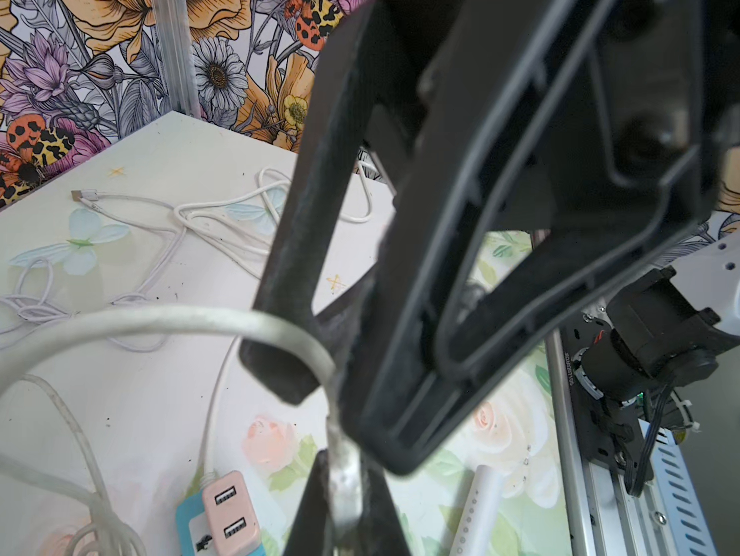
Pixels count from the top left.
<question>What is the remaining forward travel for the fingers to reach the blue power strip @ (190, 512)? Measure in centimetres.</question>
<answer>8.3 cm</answer>
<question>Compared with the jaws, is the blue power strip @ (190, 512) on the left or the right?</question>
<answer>Left</answer>
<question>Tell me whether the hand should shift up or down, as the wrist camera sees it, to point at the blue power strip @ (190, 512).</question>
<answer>Down</answer>
